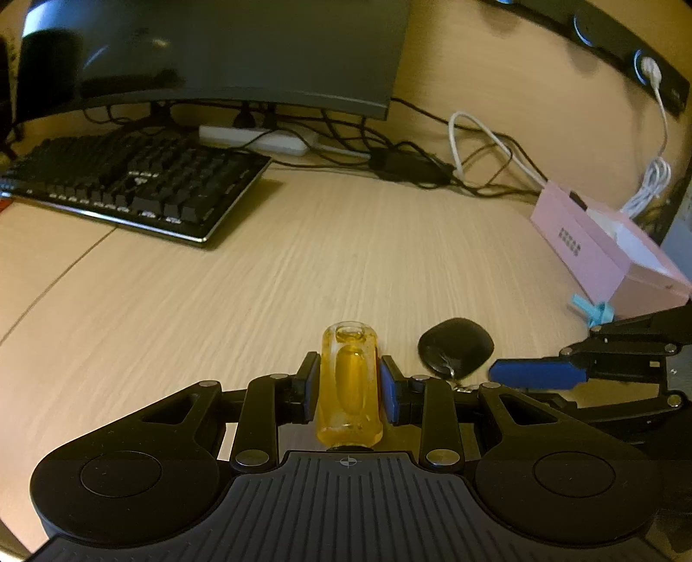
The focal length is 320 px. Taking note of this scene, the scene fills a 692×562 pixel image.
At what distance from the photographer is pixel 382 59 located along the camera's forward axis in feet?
0.936

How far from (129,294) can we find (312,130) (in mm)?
376

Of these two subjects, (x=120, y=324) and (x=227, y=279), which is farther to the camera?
(x=227, y=279)

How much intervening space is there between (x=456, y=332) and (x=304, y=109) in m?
0.408

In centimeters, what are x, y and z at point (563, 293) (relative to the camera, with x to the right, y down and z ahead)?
(22.6, 1.2, 28.8)

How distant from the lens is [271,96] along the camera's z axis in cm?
31.9

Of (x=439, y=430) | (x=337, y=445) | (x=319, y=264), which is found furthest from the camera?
(x=319, y=264)

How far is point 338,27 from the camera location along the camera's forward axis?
10.58 inches

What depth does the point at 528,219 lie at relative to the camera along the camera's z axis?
1.384 ft

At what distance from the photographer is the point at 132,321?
0.572ft

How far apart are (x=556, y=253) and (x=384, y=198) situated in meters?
0.235

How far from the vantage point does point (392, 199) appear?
1.221 feet

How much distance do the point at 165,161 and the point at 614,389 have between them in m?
0.459

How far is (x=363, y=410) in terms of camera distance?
0.402 feet

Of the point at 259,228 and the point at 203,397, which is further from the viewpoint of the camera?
the point at 259,228

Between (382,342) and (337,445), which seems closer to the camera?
(337,445)

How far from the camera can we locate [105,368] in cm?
14.4

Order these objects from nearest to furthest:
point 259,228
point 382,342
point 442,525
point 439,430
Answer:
point 442,525 → point 439,430 → point 382,342 → point 259,228

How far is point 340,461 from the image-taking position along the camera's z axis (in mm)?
61

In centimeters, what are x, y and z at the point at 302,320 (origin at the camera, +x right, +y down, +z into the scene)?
(-3.0, 2.4, 20.6)

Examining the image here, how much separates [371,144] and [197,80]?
0.897 ft

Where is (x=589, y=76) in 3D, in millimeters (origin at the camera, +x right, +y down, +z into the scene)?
(385, -330, 329)
